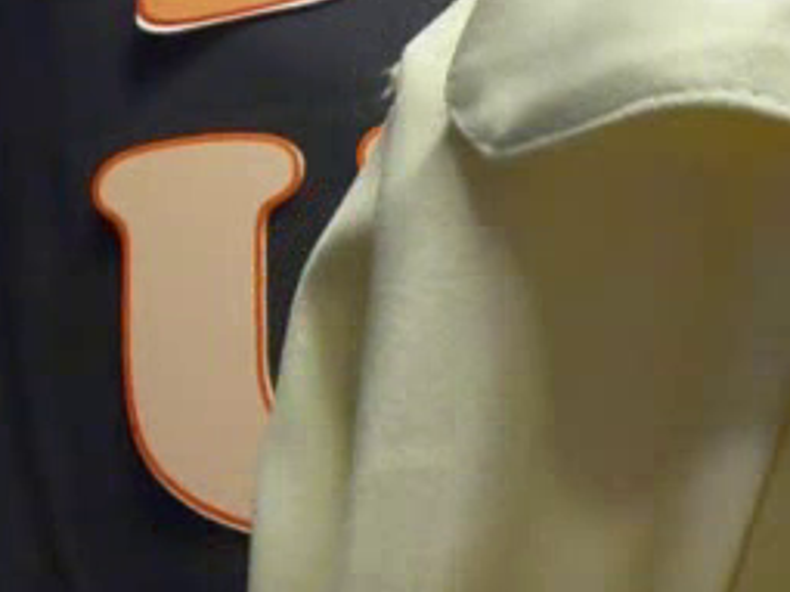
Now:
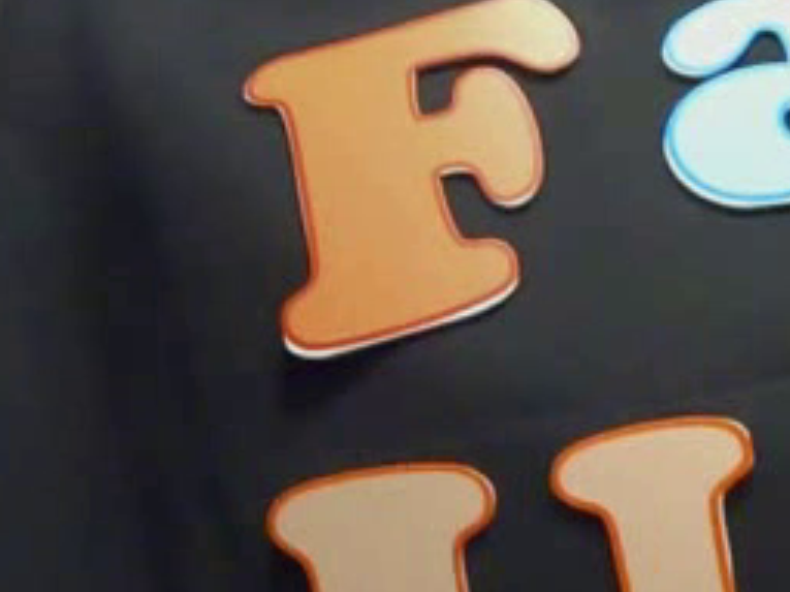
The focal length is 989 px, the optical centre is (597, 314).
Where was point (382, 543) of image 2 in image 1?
[194, 208]
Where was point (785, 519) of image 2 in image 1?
hidden
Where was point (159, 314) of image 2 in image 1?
[33, 6]
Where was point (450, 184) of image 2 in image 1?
out of view
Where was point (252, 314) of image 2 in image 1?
out of view
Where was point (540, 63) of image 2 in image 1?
out of view
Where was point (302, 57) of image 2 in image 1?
out of view
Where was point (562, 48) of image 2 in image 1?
out of view
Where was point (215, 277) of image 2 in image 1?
out of view
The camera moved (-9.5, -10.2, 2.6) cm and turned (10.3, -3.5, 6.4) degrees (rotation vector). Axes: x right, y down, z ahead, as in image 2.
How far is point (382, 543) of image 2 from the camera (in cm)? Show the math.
In image 1: (194, 208)
Lens distortion: too large to triangulate
Depth by eye: about 60.0 cm
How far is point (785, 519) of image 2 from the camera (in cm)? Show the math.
In image 1: hidden, so can't triangulate
Depth by eye: about 58.8 cm
